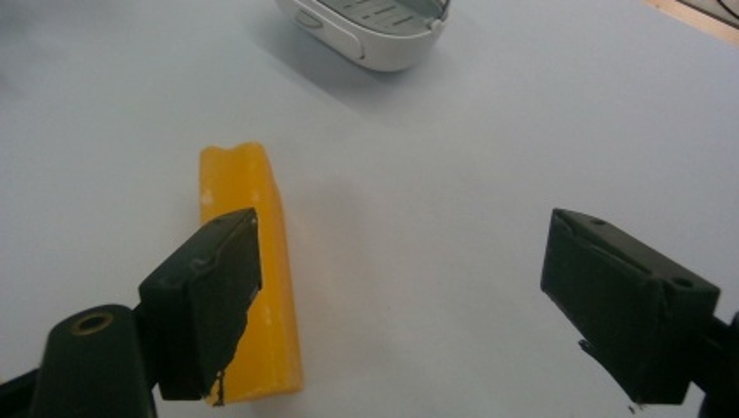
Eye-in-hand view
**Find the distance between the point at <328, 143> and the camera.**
approx. 10.0 in

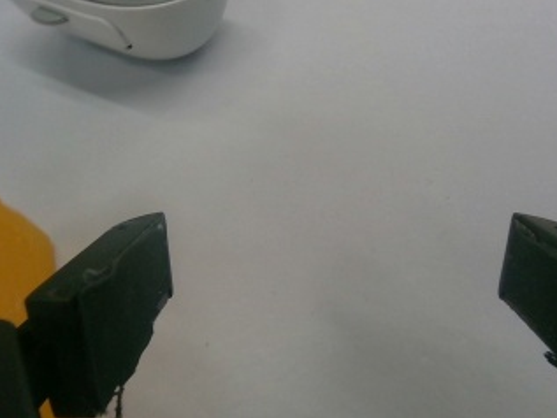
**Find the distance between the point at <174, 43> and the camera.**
approx. 8.3 in

